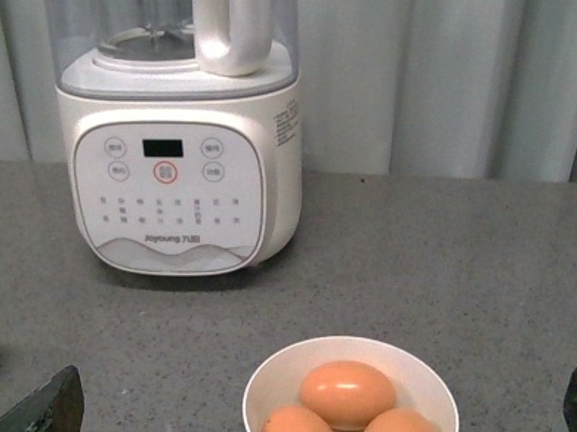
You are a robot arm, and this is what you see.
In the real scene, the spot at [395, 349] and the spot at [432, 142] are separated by 42.2 cm, point to point.
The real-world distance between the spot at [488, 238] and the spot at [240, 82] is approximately 30.2 cm.
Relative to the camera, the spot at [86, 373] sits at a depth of 40.9 cm.
